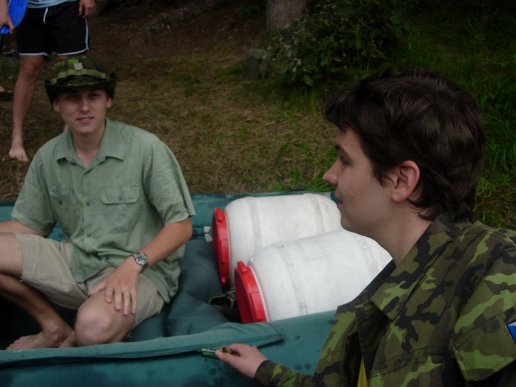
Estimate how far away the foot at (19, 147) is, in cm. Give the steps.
Endpoints: (19, 136), (19, 161)
Real span ≈ 15.0 cm
Span in the image = 161 - 136 = 25 px
Focal length ≈ 610 px
Depth = focal length · real span / span in the image = 610 · 15.0 / 25 = 366.0 cm
